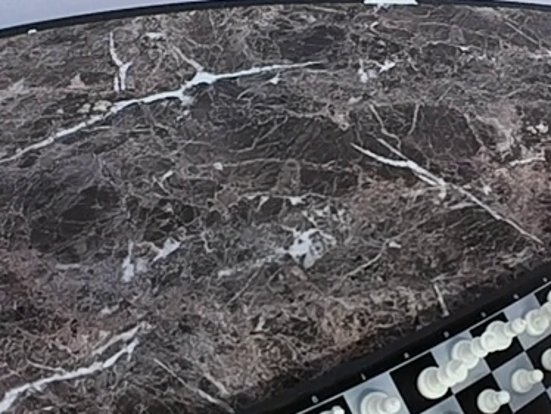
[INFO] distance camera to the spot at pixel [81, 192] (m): 0.339
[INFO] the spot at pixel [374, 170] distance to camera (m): 0.376
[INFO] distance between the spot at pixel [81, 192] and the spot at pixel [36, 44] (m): 0.163
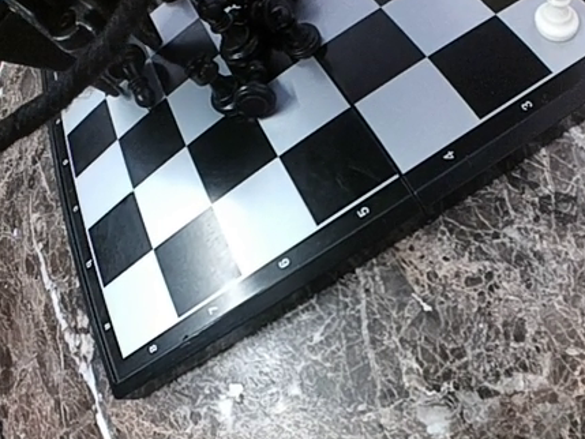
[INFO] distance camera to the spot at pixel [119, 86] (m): 0.210
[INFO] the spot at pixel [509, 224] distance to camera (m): 0.145
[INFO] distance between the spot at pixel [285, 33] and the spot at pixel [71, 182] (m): 0.127
